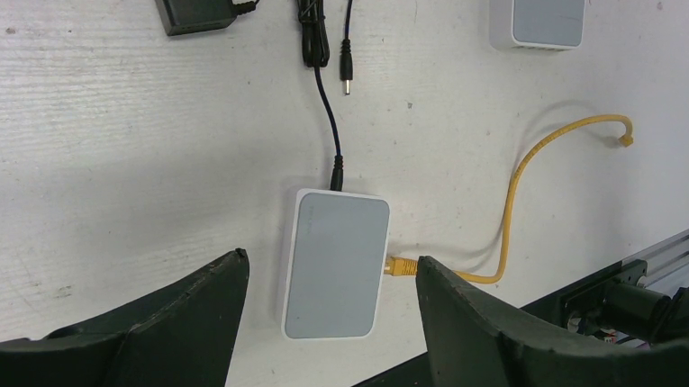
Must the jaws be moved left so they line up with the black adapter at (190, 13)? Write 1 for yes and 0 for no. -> 1
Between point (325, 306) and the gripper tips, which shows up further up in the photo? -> The gripper tips.
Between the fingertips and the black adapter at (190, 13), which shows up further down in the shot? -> The fingertips.
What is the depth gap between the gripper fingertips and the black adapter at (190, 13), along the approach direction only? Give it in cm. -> 12.3 centimetres.
